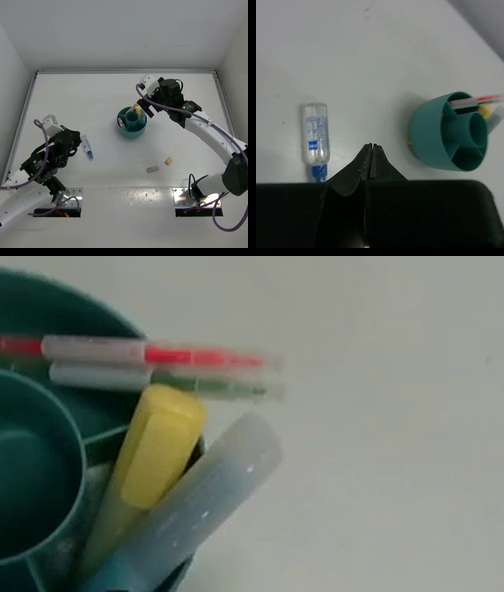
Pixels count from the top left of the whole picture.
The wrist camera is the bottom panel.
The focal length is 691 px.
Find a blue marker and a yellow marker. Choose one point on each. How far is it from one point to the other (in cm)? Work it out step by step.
Blue marker: pixel (189, 513), depth: about 24.3 cm
Yellow marker: pixel (144, 456), depth: about 24.5 cm
Offset across the image: about 2.6 cm
Depth offset = 24.5 - 24.3 = 0.2 cm
Straight-line distance = sqrt(offset across the image^2 + depth offset^2) = sqrt(2.6^2 + 0.2^2) = 2.6 cm
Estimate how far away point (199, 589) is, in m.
0.347
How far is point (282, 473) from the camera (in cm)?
36.9
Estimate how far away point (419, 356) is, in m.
0.407
